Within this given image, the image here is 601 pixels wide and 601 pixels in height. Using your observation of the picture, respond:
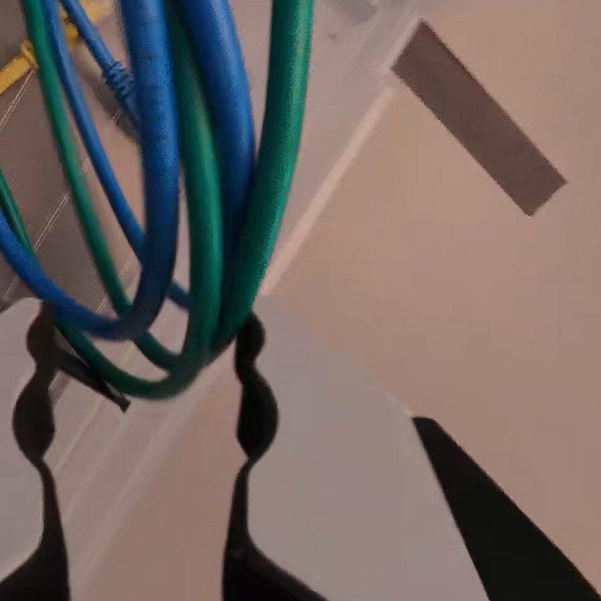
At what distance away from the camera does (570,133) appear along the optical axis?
1.068 feet

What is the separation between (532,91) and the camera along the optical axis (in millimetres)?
315

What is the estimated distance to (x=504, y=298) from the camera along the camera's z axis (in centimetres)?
32.1

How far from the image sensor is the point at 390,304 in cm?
29.6

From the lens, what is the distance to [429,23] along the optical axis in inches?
11.40
